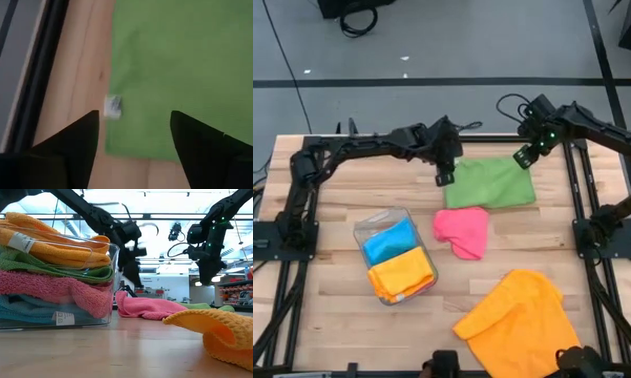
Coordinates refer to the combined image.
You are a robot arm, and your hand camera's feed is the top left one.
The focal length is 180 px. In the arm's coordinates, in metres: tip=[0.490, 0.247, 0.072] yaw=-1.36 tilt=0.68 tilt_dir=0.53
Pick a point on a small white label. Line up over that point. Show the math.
Small white label: pixel (113, 106)
Spot straight below the gripper: (151, 129)
Error right in the picture ≈ -0.038 m
Error up in the picture ≈ 0.023 m
Picture right, in the arm's axes = (cos(yaw), sin(yaw)) = (cos(-1.36), sin(-1.36)) = (0.209, -0.978)
Picture up, in the arm's axes = (-sin(yaw), cos(yaw)) = (0.978, 0.209)
Move = error right × picture right + error up × picture up = -0.038 × (0.209, -0.978) + 0.023 × (0.978, 0.209) = (0.015, 0.042) m
Target = tip + move = (0.490, 0.247) + (0.015, 0.042) = (0.505, 0.289) m
Distance to move = √(0.015² + 0.042²) = 0.045 m
Lined up before the move (within 0.02 m)? 0.045 ≥ 0.02, so no
